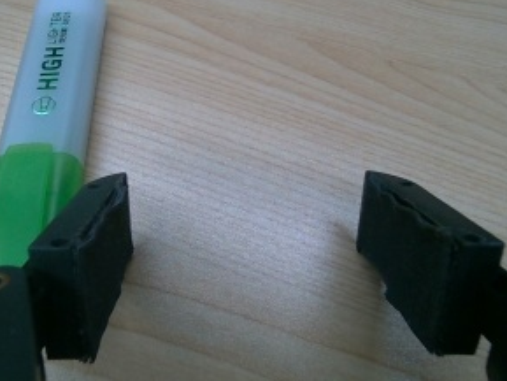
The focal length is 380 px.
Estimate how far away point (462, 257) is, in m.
0.061
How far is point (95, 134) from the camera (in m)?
0.127
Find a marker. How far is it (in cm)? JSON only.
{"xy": [37, 174], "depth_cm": 10.1}
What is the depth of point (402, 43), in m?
0.149
